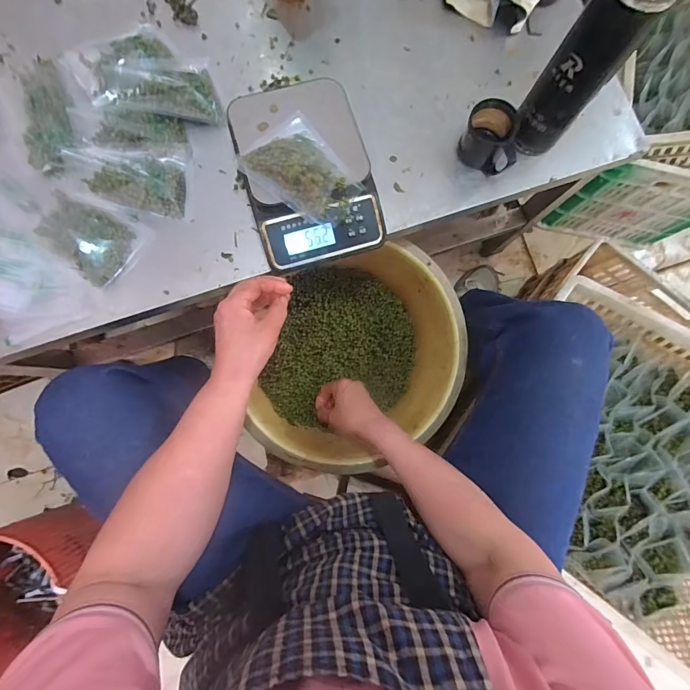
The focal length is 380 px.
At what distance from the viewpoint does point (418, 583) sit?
356 mm

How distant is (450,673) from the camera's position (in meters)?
0.229

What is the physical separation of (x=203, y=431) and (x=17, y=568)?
81.4cm

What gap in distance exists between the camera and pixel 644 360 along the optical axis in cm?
66.2

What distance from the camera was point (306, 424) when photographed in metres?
0.657

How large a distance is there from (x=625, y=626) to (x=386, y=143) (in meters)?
0.744

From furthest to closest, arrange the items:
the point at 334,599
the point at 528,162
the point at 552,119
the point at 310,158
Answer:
the point at 528,162 → the point at 552,119 → the point at 310,158 → the point at 334,599

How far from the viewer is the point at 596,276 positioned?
0.828 m

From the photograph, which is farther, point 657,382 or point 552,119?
point 657,382

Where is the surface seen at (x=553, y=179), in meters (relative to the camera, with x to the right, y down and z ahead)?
(0.286, -0.227, 0.517)

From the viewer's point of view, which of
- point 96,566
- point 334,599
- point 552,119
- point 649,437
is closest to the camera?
point 334,599

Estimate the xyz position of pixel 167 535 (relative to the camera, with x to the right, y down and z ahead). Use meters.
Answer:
(-0.162, 0.174, 0.345)

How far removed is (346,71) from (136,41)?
276mm

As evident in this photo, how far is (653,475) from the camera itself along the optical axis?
0.598 meters

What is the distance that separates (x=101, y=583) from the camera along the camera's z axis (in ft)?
1.042

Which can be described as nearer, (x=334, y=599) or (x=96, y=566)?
(x=334, y=599)

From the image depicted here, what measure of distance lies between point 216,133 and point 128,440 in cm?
40.5

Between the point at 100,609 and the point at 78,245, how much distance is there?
38.4 cm

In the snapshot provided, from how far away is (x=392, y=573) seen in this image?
0.372 metres

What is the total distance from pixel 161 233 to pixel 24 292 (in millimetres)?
176

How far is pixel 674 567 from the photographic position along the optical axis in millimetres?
584

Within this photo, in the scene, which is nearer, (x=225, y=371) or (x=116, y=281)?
(x=225, y=371)

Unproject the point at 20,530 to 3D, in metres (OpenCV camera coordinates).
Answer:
(-0.582, 0.332, 0.674)
